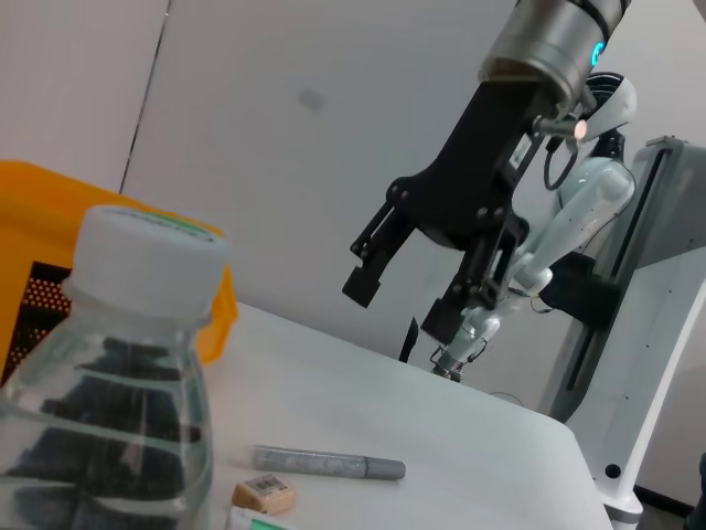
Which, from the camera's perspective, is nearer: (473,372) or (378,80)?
(378,80)

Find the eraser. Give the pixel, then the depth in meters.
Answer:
(266, 494), 0.380 meters

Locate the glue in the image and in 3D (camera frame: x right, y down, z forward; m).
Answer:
[325,465], at (-0.013, 0.130, 0.444)

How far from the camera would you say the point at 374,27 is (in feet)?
2.58

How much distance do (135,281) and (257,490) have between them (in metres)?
0.27

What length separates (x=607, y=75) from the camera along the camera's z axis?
2.00 m

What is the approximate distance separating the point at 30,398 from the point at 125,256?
0.118ft

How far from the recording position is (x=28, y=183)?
54.1cm

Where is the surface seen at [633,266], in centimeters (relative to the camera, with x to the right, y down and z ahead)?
(81.1, -0.3, 191.0)

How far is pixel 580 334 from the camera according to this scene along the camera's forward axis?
201.8cm

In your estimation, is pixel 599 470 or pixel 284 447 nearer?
pixel 284 447

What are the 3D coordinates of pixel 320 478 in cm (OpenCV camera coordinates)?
(-1.7, 13.8, 44.1)

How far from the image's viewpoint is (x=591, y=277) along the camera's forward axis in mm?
1946

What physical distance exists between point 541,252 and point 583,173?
27.9cm

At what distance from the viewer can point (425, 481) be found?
19.28 inches

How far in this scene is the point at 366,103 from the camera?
0.80m

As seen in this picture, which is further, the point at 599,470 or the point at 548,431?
the point at 599,470

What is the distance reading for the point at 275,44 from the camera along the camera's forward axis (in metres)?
0.81

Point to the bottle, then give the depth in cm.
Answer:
[121, 375], 14.2 cm
